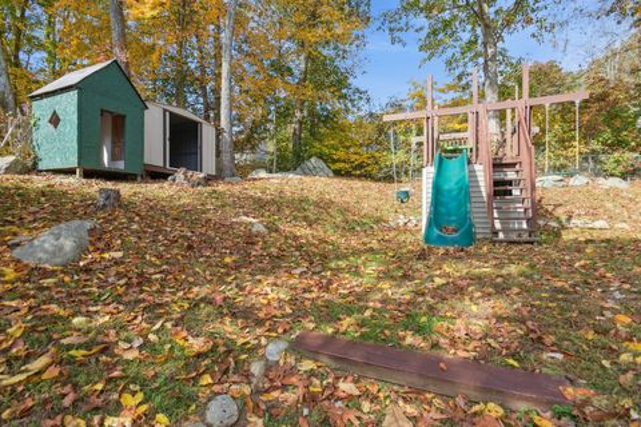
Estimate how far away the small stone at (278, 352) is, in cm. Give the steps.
Edges: (265, 348), (287, 348)
Physical span: about 17.3 cm
Apparent span = 287 - 265 = 22 px
Focal length: about 340 px
Distance = focal length * physical span / apparent span = 340 * 17.3 / 22 = 267.4 cm
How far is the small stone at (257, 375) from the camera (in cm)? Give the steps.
Edges: (260, 359), (253, 390)
Physical span: about 22.6 cm
Apparent span = sqrt((260 - 253)^2 + (390 - 359)^2) = 32 px
Distance = focal length * physical span / apparent span = 340 * 22.6 / 32 = 240.1 cm
